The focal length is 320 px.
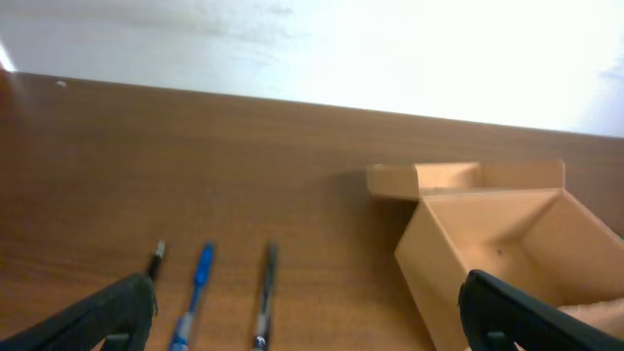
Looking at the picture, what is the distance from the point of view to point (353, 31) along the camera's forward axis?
1.836ft

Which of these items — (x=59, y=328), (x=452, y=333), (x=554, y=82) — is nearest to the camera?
(x=59, y=328)

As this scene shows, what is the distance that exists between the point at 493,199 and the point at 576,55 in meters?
0.446

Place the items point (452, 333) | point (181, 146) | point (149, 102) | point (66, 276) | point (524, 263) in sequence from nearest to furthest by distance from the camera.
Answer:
point (452, 333) → point (66, 276) → point (524, 263) → point (181, 146) → point (149, 102)

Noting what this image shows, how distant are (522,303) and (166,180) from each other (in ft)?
1.472

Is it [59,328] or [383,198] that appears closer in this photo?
[59,328]

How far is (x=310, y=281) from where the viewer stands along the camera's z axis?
1.162 feet

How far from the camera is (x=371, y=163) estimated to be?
532 mm

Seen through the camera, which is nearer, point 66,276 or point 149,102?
point 66,276

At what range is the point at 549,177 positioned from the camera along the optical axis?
0.399 m

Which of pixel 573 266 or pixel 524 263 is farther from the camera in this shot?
pixel 524 263

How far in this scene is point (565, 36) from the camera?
56.5cm

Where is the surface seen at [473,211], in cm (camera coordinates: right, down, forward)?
(18.7, 4.1, 36.7)

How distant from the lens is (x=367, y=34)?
564mm

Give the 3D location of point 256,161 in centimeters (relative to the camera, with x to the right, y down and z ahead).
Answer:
(-8.8, -2.3, 49.9)

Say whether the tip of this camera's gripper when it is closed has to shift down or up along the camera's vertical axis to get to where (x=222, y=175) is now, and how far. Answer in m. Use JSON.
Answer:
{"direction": "up", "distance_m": 0.035}

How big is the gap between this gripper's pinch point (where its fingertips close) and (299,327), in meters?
0.249

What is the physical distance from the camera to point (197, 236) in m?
0.380

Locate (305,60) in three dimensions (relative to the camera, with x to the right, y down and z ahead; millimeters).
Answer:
(-13, -217, 595)

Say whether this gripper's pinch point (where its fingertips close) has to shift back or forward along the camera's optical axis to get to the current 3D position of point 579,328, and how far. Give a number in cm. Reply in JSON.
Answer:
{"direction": "back", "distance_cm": 3.5}

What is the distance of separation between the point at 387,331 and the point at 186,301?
0.680 ft

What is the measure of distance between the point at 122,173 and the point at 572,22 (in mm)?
776

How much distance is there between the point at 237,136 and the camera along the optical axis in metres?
0.539

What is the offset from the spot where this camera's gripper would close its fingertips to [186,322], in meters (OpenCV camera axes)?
(-0.120, 0.107, 0.207)

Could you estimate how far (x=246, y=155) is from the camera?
1.660ft

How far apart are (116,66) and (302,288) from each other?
21.84 inches

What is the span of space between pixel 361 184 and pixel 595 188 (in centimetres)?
43.6
